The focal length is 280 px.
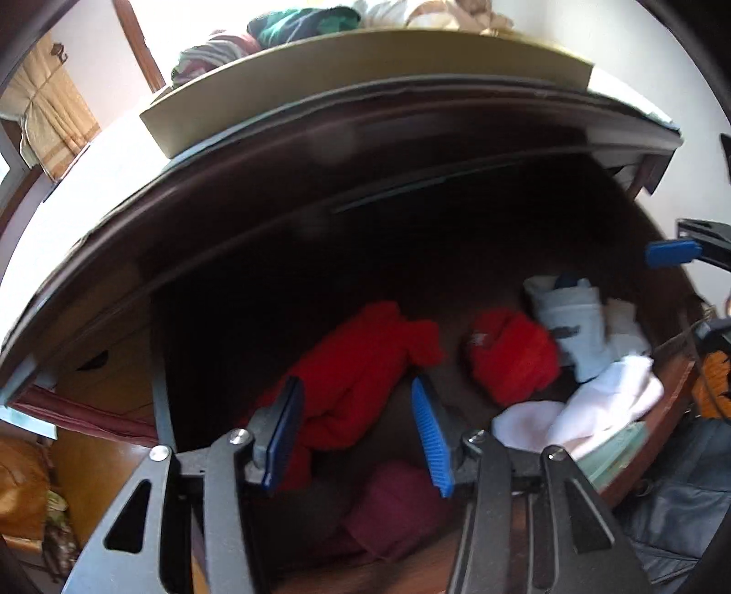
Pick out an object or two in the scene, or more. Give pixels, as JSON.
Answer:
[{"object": "maroon roll", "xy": [398, 507]}]

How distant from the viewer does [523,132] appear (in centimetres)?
11.0

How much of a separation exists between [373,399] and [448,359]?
54 mm

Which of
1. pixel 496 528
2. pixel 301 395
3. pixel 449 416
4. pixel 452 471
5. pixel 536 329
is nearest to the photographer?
pixel 496 528

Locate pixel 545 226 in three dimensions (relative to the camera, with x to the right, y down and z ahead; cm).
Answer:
(15.9, -7.3, 19.0)

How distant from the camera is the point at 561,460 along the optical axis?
0.187 feet

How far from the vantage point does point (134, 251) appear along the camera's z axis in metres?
0.096

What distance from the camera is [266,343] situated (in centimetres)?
17.0

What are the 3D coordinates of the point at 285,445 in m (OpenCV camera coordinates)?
(-0.024, 0.043, 0.082)

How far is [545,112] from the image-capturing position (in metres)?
0.096

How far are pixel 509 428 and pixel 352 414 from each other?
8.0 cm

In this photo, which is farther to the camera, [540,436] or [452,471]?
[540,436]

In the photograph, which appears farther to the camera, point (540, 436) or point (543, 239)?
point (543, 239)

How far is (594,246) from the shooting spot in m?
0.177

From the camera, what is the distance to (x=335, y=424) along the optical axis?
4.70 inches

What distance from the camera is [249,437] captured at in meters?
0.074

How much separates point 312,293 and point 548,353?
0.149 meters

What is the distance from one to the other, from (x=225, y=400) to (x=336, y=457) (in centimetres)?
7.5
